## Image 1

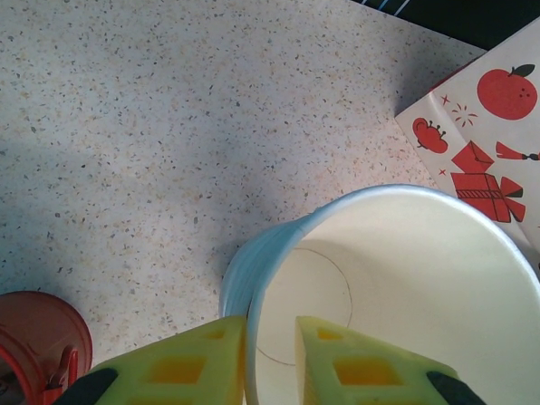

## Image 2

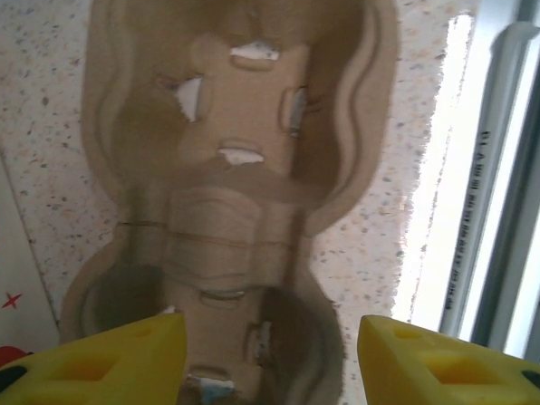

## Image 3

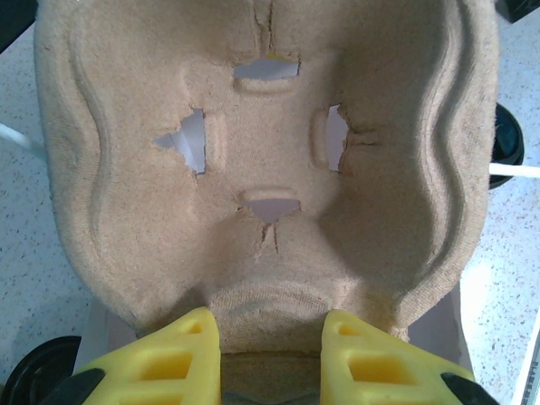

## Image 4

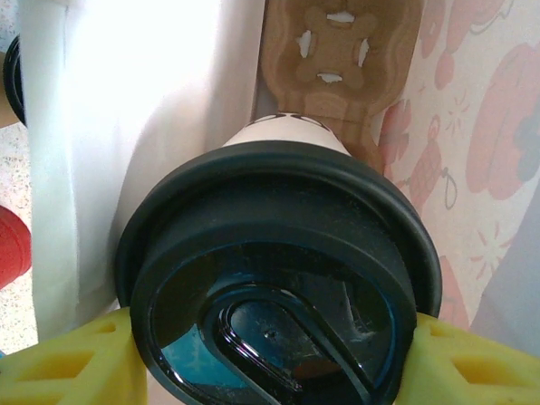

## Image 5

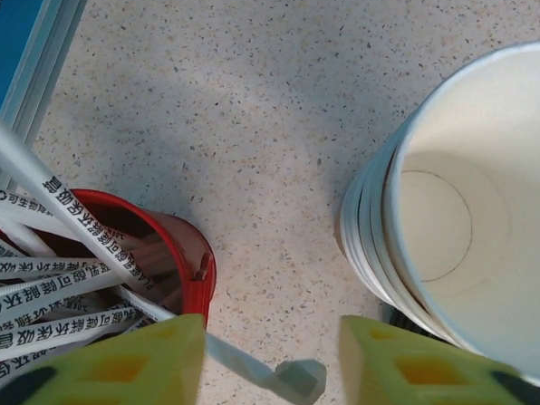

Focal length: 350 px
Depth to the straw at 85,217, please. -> 6.2 in
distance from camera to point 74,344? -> 6.3 in
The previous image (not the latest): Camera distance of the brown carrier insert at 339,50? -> 11.1 in
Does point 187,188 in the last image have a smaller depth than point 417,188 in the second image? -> no
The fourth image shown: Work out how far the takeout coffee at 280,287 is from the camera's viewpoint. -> 3.2 in
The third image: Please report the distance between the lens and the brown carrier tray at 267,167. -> 4.8 in
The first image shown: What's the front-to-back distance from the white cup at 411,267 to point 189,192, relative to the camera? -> 5.6 in
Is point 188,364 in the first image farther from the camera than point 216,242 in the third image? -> no
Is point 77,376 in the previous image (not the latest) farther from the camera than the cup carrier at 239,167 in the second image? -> no
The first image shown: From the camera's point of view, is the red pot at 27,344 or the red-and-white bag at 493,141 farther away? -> the red-and-white bag
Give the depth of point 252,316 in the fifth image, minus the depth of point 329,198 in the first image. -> -1.9 in
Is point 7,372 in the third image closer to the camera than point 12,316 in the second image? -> no
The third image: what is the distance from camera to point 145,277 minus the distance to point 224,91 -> -1.0 in
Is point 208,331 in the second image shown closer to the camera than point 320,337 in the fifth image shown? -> yes
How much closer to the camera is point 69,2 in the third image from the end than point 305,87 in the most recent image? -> 8.1 in
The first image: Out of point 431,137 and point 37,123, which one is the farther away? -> point 431,137
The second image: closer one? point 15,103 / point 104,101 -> point 104,101
